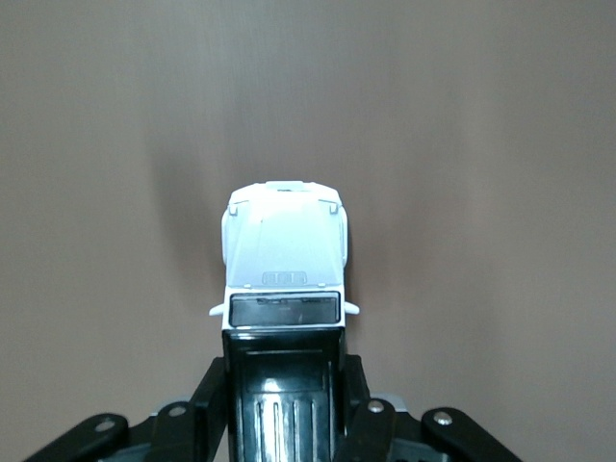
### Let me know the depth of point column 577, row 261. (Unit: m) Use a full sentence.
Point column 577, row 261 sits 0.182 m from the camera.

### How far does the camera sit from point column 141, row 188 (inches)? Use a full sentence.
The range from the camera to point column 141, row 188 is 6.8 in.

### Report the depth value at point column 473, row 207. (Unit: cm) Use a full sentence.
Point column 473, row 207 appears at a camera distance of 17.8 cm.

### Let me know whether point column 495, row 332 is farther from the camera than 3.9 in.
yes

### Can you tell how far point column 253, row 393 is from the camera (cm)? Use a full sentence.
The range from the camera to point column 253, row 393 is 13.3 cm.

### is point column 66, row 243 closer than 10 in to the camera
yes

